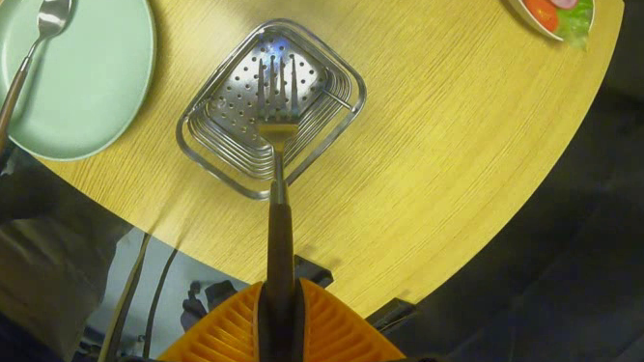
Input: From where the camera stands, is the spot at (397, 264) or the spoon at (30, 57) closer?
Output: The spoon at (30, 57) sits closer.
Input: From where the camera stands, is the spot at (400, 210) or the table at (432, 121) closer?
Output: The table at (432, 121) sits closer.
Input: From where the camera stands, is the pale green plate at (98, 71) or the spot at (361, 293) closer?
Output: The pale green plate at (98, 71) sits closer.
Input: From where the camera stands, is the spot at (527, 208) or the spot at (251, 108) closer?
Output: The spot at (251, 108) sits closer.
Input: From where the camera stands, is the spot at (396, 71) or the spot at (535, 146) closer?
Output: The spot at (396, 71) sits closer.
